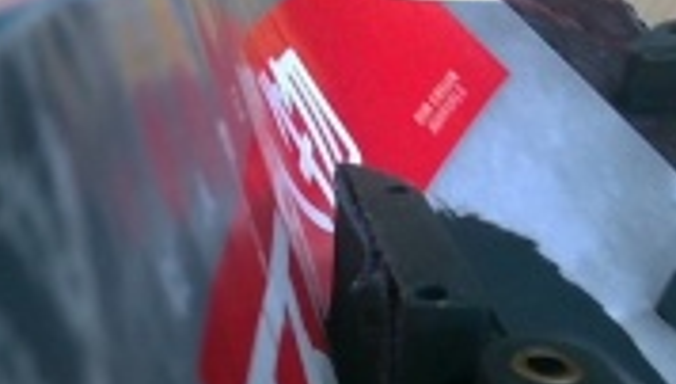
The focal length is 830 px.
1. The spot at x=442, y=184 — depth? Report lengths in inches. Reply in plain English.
The spot at x=442, y=184 is at a depth of 7.2 inches.
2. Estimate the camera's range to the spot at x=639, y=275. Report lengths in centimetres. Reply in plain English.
From where the picture was taken, the spot at x=639, y=275 is about 20.0 centimetres away.
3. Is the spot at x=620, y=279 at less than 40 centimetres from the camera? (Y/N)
Y.
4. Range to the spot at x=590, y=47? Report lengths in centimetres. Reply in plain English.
The spot at x=590, y=47 sits 22.8 centimetres from the camera.
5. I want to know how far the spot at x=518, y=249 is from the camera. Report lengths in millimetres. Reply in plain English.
From the viewpoint of this photo, the spot at x=518, y=249 is 186 millimetres away.
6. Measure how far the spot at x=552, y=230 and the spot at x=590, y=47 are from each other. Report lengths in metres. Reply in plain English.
The direct distance between the spot at x=552, y=230 and the spot at x=590, y=47 works out to 0.060 metres.
